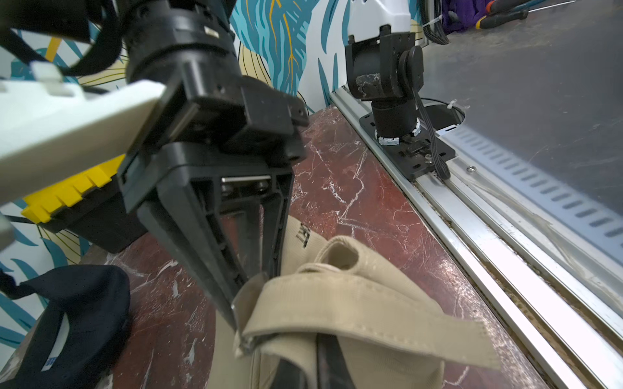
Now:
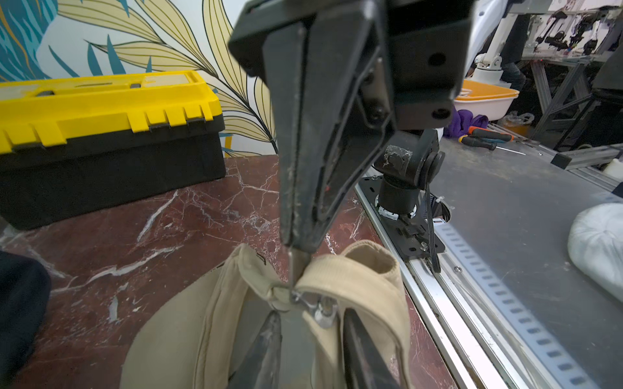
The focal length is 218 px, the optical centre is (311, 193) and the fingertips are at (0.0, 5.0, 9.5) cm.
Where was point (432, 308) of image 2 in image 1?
[442, 217]
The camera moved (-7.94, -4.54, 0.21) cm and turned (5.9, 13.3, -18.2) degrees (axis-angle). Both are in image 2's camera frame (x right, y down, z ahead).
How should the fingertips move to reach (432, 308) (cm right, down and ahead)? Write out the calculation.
Match in image 1: (442, 217)
Lens distortion: small
Corrected for the turn = (442, 217) rotated by (-5.9, -13.3, 18.2) degrees = (368, 266)
Shift in x = 368 − 432 = -64 px
Pixels from centre = 368 − 311 = 57 px
Depth = (focal length × move right − pixels from centre × move ahead) ÷ shift = (218 × (-7.94) − 57 × 0.21) ÷ (-64) = (-1730.92 − 11.97) ÷ (-64) = -1742.89 ÷ (-64) = 27.2 cm
Right of the camera ≈ 15.1 cm
Down from the camera ≈ 13.4 cm
From the fingertips = (right, down, depth) − fingertips = (15.1, 13.4, 27.2) − (0.0, 5.0, 9.5) = (15.1, 8.4, 17.7) cm
Would closing now pinch that exact spot? no
